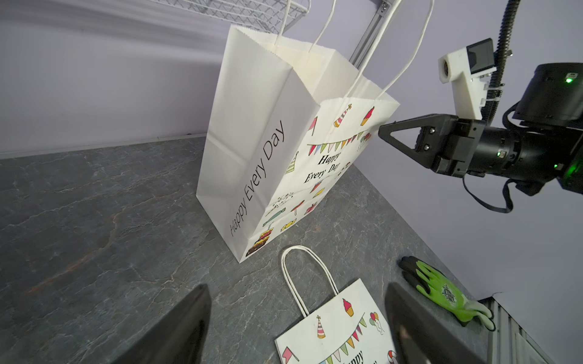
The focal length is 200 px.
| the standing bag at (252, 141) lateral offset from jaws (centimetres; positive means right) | -4.8 |
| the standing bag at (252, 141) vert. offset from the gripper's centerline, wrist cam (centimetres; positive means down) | -1.6 |
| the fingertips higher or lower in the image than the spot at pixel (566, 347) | higher |
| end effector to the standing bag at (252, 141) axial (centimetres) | 17.2 |
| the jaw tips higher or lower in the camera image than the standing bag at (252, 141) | lower |
